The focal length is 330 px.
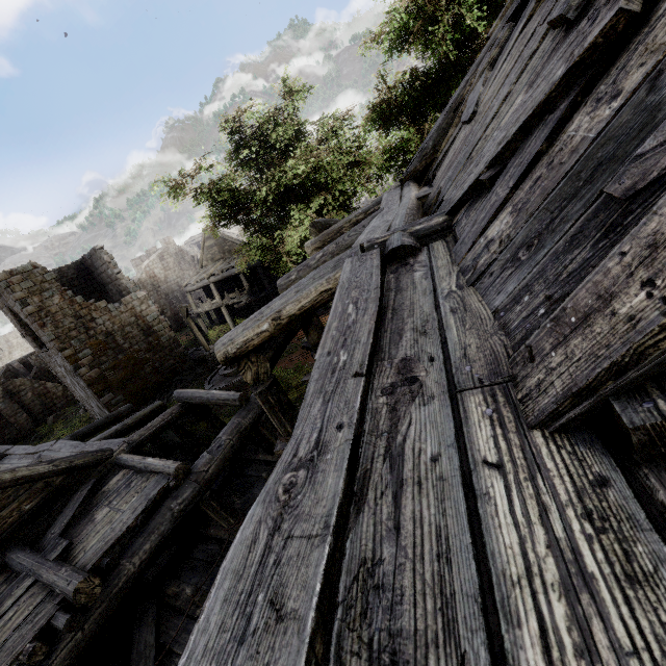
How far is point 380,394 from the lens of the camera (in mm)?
1564

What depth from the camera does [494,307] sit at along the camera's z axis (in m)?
1.73

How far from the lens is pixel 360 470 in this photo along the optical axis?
1.25 meters

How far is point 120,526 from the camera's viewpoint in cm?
622

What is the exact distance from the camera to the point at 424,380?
1.54 m

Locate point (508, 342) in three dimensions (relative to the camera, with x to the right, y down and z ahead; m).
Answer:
(0.78, 0.04, 1.47)

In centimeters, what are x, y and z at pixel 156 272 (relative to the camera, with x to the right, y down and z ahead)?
(-2384, -823, 4500)

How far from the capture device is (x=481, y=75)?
196 inches

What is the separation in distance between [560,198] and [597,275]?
2.38 ft

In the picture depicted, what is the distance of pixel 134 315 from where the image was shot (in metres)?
21.8

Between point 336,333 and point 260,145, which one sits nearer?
point 336,333

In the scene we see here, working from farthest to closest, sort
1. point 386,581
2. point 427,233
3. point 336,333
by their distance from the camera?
point 427,233 → point 336,333 → point 386,581

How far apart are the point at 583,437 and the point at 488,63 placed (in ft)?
19.6

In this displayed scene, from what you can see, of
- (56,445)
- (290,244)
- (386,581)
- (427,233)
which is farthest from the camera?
(290,244)

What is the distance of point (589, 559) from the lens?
766mm

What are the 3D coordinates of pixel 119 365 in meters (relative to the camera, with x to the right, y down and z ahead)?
(-13.39, 2.05, 20.84)

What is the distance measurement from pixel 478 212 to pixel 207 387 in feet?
59.1

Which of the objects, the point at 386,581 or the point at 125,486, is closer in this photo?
the point at 386,581

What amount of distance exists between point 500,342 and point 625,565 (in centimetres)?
91

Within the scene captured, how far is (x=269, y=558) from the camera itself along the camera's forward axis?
3.47 feet

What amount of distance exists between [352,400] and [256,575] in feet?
2.44

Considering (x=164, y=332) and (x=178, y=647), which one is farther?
(x=164, y=332)

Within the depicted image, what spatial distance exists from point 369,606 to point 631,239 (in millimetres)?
1311
